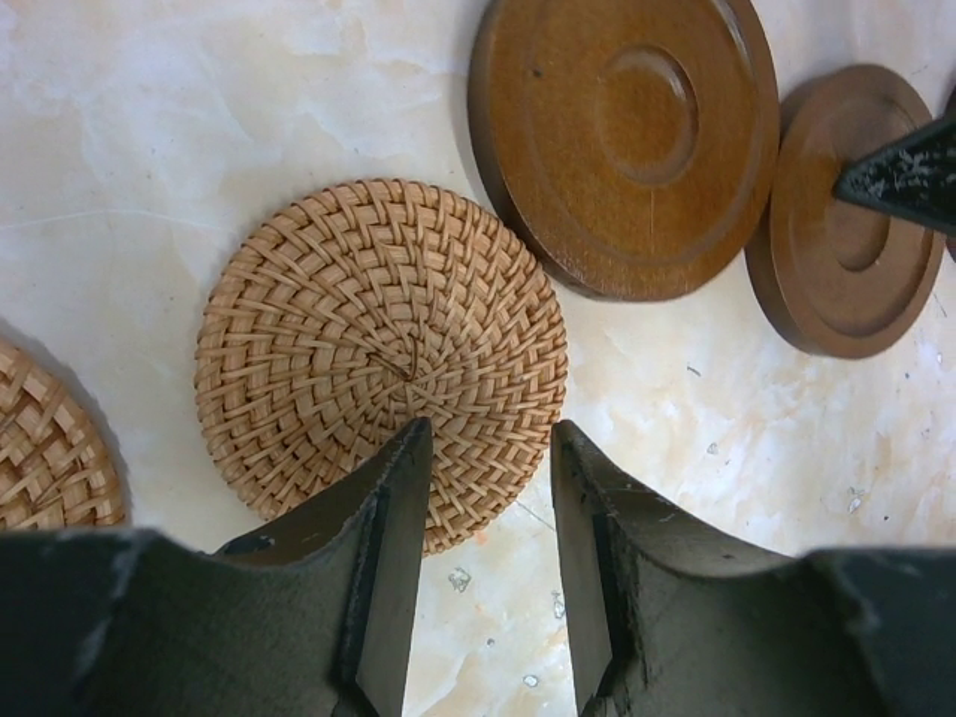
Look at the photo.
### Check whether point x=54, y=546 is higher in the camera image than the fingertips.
no

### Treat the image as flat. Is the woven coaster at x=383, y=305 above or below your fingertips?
above

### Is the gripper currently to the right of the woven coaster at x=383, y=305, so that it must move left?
yes

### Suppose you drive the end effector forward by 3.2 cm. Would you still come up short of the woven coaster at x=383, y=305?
no

